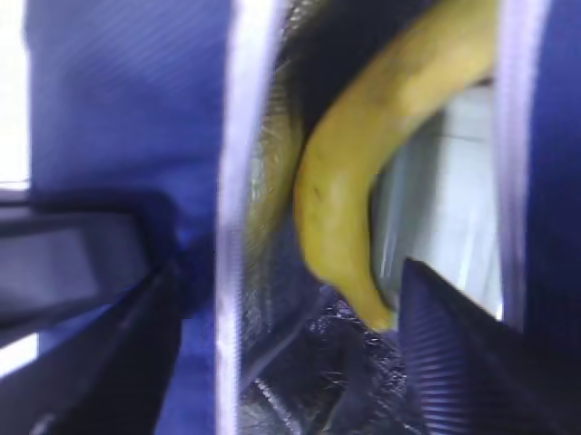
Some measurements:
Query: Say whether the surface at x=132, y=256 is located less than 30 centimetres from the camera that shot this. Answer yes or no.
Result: yes
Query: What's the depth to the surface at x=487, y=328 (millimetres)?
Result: The camera is 85 millimetres from the surface at x=487, y=328.
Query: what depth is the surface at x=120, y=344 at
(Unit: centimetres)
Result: 8.6 centimetres, roughly.
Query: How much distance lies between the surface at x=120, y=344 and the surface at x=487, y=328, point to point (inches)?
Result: Roughly 2.8 inches.
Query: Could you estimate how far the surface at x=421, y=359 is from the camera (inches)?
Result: Roughly 4.3 inches.
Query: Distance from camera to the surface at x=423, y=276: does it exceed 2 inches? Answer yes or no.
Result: yes
